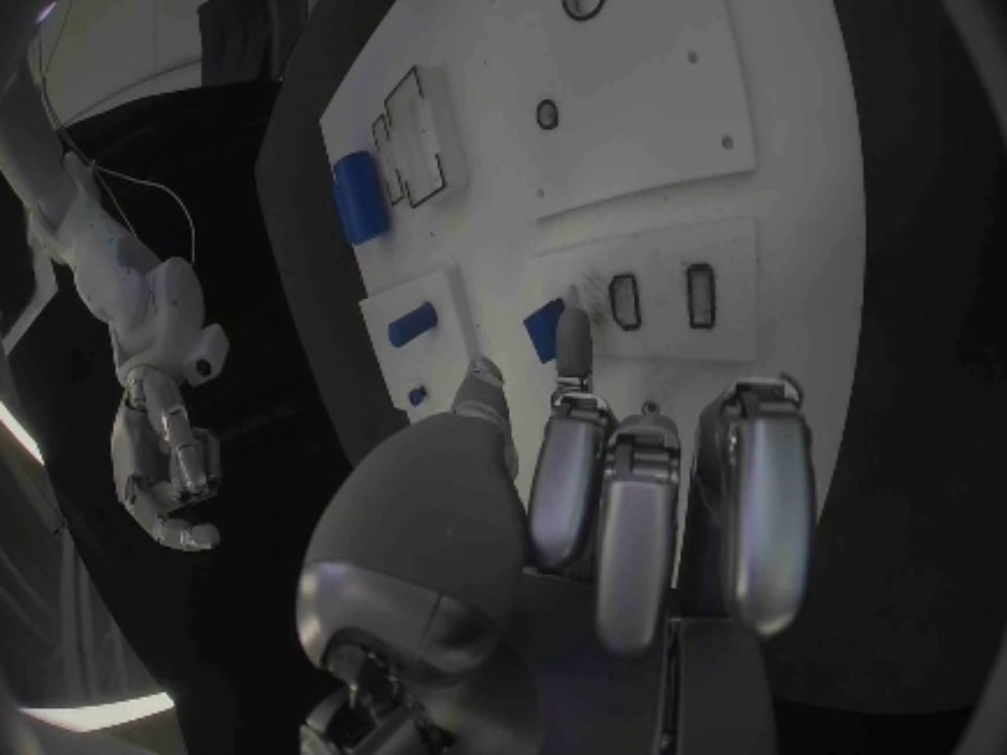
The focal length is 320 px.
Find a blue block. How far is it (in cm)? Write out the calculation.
Location: (359, 207)
Opposite edges: (349, 156), (368, 240)
Size in pixels = sqrt((368 - 349)^2 + (240 - 156)^2) = 86 px
Real size: about 5.9 cm
Distance = focal length * real size / size in pixels = 320 * 5.9 / 86 = 22.0 cm
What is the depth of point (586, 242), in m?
0.152
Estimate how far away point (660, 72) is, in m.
0.094
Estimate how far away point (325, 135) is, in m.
0.261
